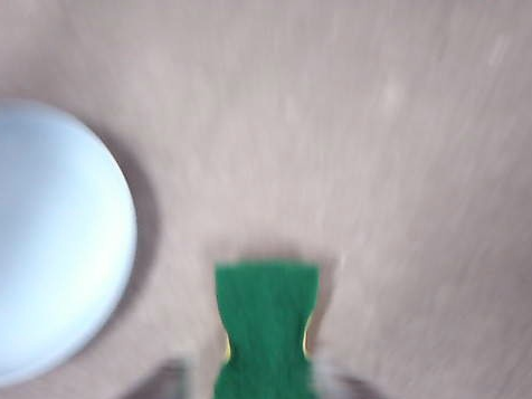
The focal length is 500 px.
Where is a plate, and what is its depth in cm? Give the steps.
Pixel: (0, 240)
Edges: (12, 104), (12, 383)
Size in the image = 383 - 104 = 279 px
Real size ~ 20.8 cm
Distance = focal length * real size / size in the image = 500 * 20.8 / 279 = 37.3 cm
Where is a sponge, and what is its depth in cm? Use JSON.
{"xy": [265, 341], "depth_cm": 30.9}
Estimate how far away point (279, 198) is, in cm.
37.1
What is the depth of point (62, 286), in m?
0.363
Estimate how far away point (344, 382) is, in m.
0.117
